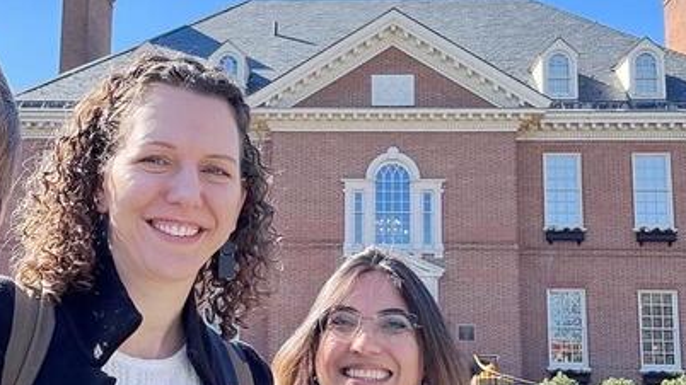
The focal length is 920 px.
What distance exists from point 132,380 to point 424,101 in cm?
2303

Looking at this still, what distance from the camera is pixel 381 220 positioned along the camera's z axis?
24.7 m

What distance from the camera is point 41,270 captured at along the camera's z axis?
208 cm

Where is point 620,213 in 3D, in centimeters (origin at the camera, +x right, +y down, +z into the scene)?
(750, 58, 2525)

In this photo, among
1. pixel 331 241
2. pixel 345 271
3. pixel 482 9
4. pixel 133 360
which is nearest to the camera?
pixel 133 360

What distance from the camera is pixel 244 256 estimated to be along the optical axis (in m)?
2.54

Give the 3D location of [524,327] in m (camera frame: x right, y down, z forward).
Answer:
(4.81, 3.60, 24.60)

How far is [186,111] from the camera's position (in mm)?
2117

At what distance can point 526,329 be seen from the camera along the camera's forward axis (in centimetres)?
2459

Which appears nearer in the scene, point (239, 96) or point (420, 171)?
point (239, 96)

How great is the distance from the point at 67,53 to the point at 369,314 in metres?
28.4

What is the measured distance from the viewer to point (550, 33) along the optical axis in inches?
1149

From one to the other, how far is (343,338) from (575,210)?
23.1m

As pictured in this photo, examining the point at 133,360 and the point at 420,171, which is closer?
the point at 133,360

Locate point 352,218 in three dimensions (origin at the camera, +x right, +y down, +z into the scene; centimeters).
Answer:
(25, 71, 2458)

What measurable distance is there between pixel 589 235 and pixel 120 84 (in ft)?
79.0

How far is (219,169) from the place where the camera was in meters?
2.17

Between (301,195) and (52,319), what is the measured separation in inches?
892

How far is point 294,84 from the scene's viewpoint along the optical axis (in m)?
24.6

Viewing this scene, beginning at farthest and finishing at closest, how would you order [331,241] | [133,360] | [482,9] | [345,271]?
[482,9] > [331,241] > [345,271] > [133,360]

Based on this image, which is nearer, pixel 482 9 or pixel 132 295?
pixel 132 295

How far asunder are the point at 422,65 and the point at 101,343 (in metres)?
23.2

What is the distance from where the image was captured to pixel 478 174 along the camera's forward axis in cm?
2466
